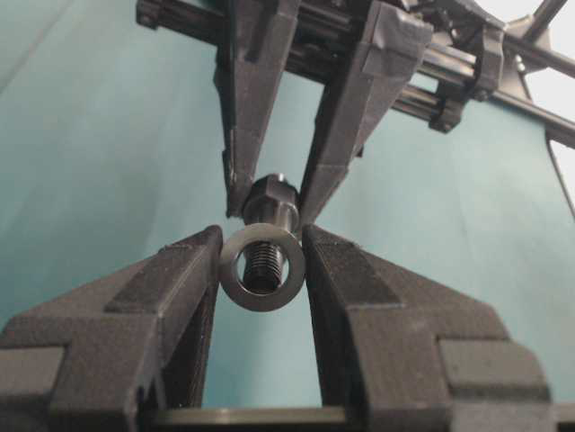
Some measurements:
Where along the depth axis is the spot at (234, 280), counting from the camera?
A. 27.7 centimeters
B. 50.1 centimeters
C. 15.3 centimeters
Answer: C
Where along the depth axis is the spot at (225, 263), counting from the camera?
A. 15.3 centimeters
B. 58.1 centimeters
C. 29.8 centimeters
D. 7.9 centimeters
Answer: A
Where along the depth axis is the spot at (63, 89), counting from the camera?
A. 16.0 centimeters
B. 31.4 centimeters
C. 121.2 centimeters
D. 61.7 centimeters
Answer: B
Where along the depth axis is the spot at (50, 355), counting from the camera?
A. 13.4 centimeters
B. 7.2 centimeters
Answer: B
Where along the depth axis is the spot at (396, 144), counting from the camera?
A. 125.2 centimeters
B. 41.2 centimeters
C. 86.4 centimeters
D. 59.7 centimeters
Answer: B
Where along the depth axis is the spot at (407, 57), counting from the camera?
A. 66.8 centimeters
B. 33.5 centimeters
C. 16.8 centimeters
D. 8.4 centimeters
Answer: C
